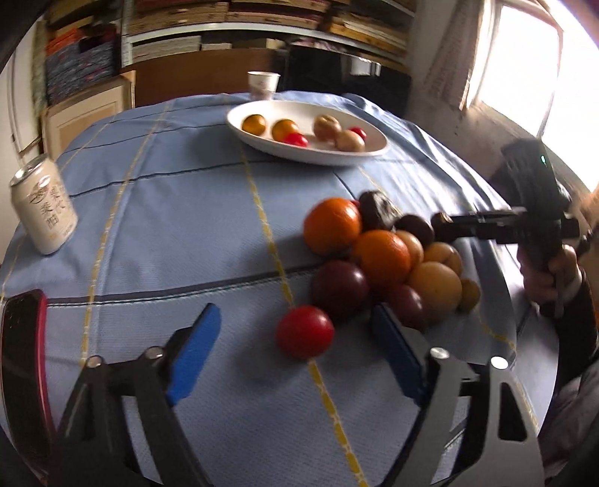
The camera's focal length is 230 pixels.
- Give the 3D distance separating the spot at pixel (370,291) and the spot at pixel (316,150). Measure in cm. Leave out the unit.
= 16.6
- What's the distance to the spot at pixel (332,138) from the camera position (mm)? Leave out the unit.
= 325
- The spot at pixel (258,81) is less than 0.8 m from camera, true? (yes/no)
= Yes
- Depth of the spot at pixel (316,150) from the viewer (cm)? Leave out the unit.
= 24.1
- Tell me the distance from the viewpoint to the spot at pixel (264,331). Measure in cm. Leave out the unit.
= 13.9
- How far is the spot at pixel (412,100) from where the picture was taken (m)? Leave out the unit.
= 1.352
